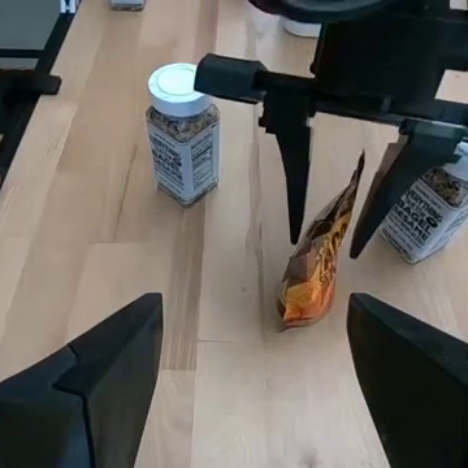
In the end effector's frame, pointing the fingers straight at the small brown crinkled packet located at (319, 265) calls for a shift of 0.05 meters to the right and 0.05 meters down.
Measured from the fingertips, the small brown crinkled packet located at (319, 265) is 0.14 meters away.
